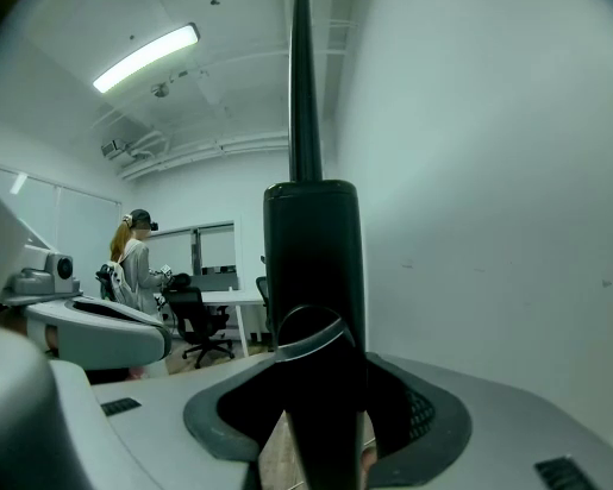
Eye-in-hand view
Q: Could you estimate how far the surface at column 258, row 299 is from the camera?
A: 199 centimeters.
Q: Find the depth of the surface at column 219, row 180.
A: The depth is 277 centimeters.
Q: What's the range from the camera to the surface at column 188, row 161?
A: Close to 254 centimeters.
